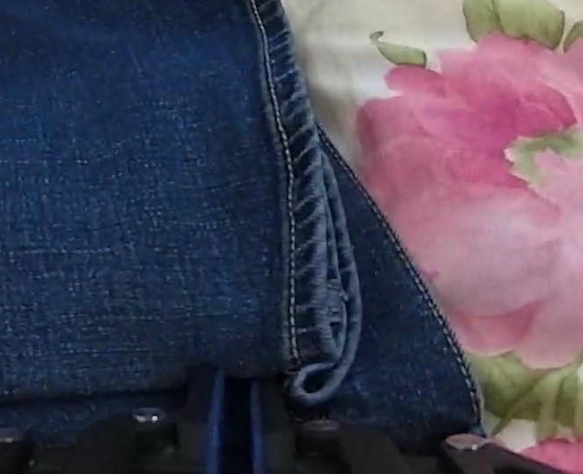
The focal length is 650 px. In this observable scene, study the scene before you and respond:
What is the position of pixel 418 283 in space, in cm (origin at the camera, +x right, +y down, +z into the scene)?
(2.8, 1.0, 14.4)

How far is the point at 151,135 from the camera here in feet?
0.53

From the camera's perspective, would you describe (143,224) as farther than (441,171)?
No

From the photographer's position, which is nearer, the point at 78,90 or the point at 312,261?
the point at 312,261

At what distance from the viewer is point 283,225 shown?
14.5 centimetres

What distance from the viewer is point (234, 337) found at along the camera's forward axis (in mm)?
131

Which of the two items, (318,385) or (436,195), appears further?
(436,195)

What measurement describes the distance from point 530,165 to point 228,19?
101 mm

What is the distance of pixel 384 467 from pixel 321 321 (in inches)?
2.07

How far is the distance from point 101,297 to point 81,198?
0.03 m

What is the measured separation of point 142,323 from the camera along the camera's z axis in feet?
0.43

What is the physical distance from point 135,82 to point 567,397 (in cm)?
13.6

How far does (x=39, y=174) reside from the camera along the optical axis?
15.4 centimetres

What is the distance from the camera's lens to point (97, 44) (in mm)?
191

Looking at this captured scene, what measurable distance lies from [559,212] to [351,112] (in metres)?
0.07

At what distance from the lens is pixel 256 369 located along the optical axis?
0.13 m

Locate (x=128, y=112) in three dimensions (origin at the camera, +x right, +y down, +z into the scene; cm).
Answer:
(-4.1, -3.2, 16.5)

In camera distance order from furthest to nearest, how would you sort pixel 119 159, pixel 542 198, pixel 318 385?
pixel 542 198
pixel 119 159
pixel 318 385

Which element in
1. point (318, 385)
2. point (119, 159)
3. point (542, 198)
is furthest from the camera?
point (542, 198)

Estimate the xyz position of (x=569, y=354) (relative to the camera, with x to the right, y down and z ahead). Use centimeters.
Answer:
(6.9, 2.9, 15.3)

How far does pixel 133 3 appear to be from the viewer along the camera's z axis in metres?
0.21

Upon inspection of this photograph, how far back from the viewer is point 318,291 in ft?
0.45

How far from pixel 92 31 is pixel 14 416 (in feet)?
0.43
